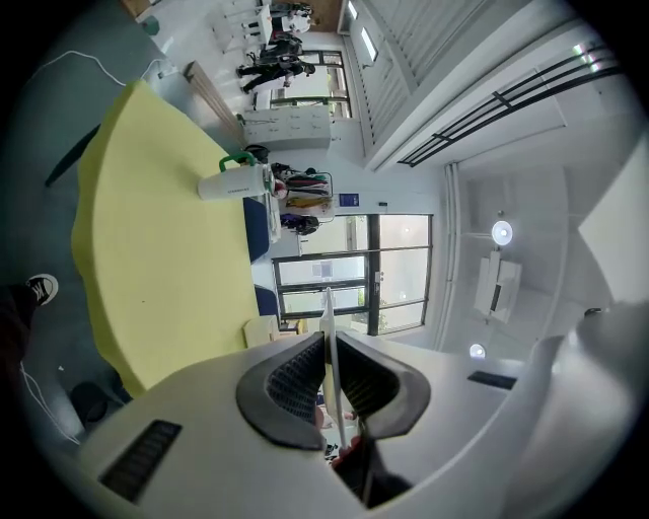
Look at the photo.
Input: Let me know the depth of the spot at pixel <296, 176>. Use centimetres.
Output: Measured from the camera, the spot at pixel <296, 176> is 274 cm away.
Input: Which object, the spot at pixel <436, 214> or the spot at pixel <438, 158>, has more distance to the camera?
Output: Depth comparison of the spot at pixel <436, 214> and the spot at pixel <438, 158>: the farther is the spot at pixel <436, 214>.
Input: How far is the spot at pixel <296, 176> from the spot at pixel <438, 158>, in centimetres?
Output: The Euclidean distance from the spot at pixel <296, 176> to the spot at pixel <438, 158> measures 354 cm.
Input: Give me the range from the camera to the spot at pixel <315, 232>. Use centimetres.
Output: The camera depth at the spot at pixel <315, 232> is 368 cm.
